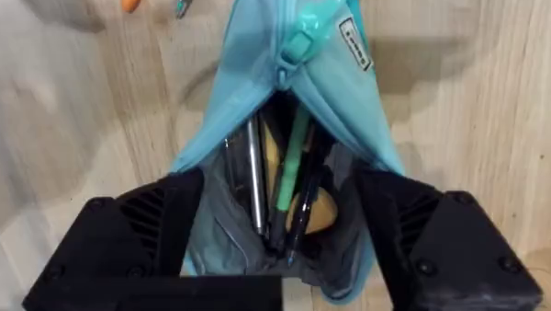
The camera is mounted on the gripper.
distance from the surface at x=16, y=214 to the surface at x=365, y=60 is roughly 325 mm
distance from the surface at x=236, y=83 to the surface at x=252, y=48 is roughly 23 mm
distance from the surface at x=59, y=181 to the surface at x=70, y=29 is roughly 128 mm
